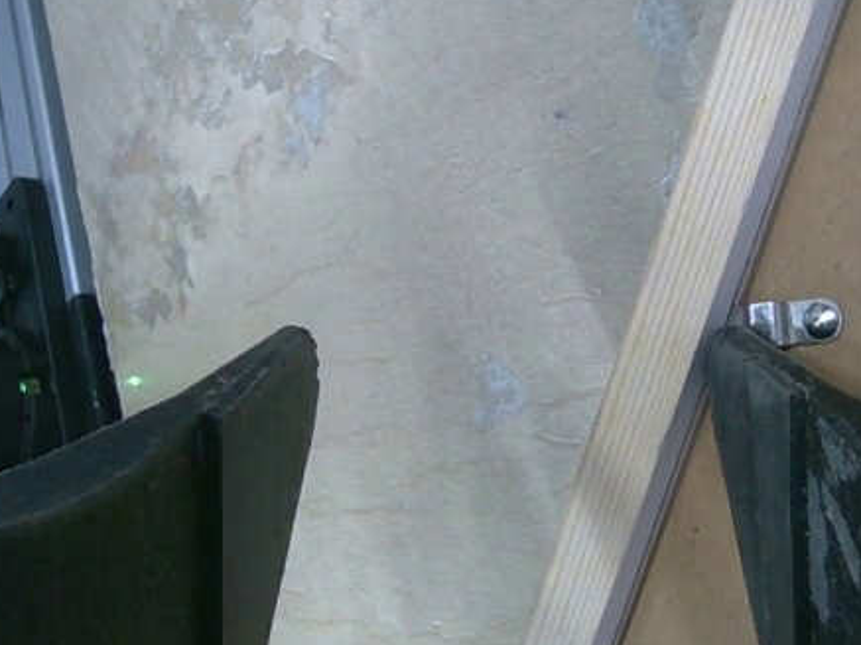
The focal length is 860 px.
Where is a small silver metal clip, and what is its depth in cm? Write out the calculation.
Pixel: (794, 322)
Opposite edges: (747, 326), (842, 321)
Apparent size = sqrt((842 - 747)^2 + (326 - 321)^2) = 95 px
True size: about 1.6 cm
Distance from the camera = focal length * true size / apparent size = 860 * 1.6 / 95 = 14.5 cm
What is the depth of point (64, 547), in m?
0.07
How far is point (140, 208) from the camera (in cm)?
32.2
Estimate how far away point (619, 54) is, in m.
0.18
